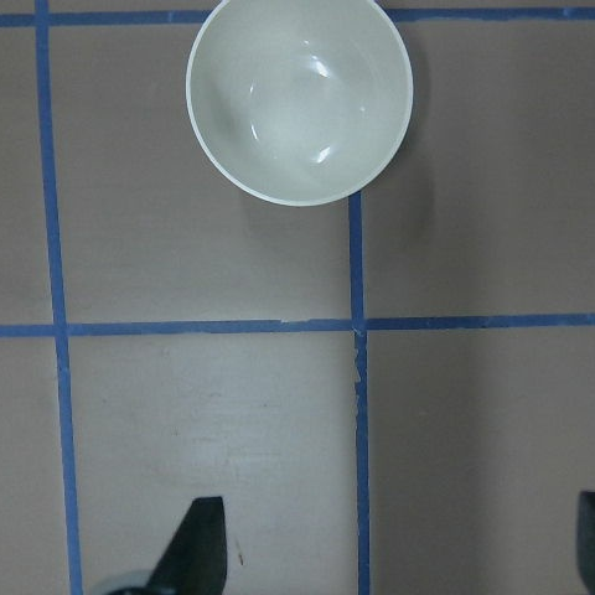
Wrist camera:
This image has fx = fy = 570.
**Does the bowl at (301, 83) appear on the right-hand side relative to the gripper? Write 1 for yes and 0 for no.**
0

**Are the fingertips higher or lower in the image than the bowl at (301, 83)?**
lower

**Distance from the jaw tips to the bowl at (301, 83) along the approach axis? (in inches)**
12.0 in

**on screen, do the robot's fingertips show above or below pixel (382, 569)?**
above

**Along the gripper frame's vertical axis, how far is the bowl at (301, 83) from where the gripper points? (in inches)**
7.5 in up

